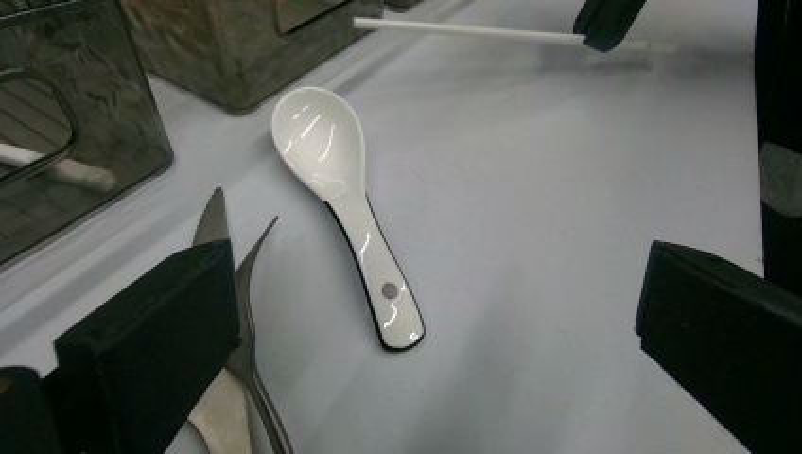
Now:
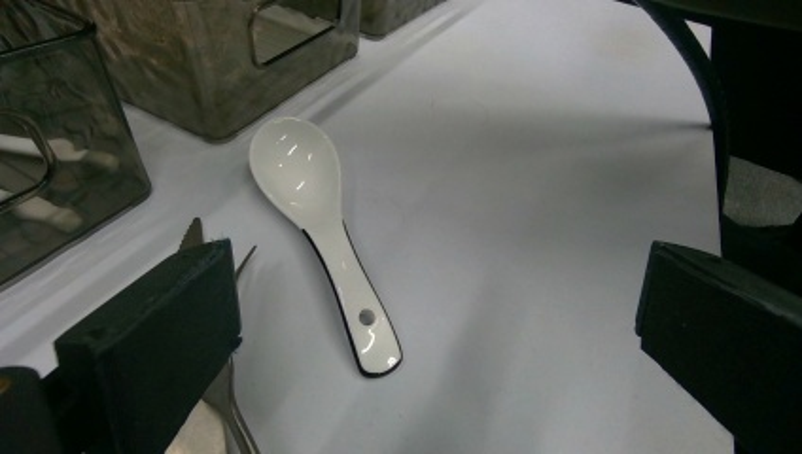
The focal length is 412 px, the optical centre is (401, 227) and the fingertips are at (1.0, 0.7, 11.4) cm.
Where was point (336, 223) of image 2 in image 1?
[359, 196]
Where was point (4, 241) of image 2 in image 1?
[32, 205]
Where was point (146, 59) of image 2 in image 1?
[169, 27]
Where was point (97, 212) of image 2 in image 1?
[121, 181]
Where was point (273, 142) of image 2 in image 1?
[295, 112]
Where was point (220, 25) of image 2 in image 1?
out of view
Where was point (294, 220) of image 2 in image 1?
[316, 192]
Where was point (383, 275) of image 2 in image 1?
[406, 249]
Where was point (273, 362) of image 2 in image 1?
[294, 333]
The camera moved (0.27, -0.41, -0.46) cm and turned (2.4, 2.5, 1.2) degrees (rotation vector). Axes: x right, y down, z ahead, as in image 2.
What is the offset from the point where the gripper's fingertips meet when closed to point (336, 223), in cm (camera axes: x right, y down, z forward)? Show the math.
Match in image 1: (359, 196)
Lens distortion: small
With the camera's turn undone = (359, 196) rotated by (-2.4, -2.5, -1.2) degrees = (340, 214)
Parallax in y = 214 - 223 = -9 px, too small to triangulate
Depth by eye ≈ 19.1 cm
Right of the camera = (x - centre x) * depth / focal length = (336 - 401) * 19.1 / 412 = -3.0 cm
Down from the camera = (y - centre y) * depth / focal length = (223 - 227) * 19.1 / 412 = -0.2 cm
Offset = (right, down, depth) - fingertips = (-3.0, -0.2, 19.1) - (1.0, 0.7, 11.4) = (-4.0, -0.9, 7.7) cm
Would closing now pinch that exact spot? no
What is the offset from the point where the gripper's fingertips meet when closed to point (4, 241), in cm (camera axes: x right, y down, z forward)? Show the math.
Match in image 1: (32, 205)
Lens distortion: small
With the camera's turn undone = (32, 205) rotated by (-2.4, -2.5, -1.2) degrees = (-2, 230)
Parallax in y = 230 - 241 = -11 px
Pixels from centre = 230 - 227 = 3 px
Depth = (focal length * move down - pixels from centre * move ahead) / parallax = (412 * (-0.41) - 3 * (-0.46)) / (-11) = (-168.92 - (-1.38)) / (-11) = -167.54 / (-11) = 15.2 cm
Right of the camera ≈ -14.8 cm
Down from the camera ≈ 0.5 cm
Offset = (right, down, depth) - fingertips = (-14.8, 0.5, 15.2) - (1.0, 0.7, 11.4) = (-15.8, -0.2, 3.8) cm
Would closing now pinch that exact spot? no
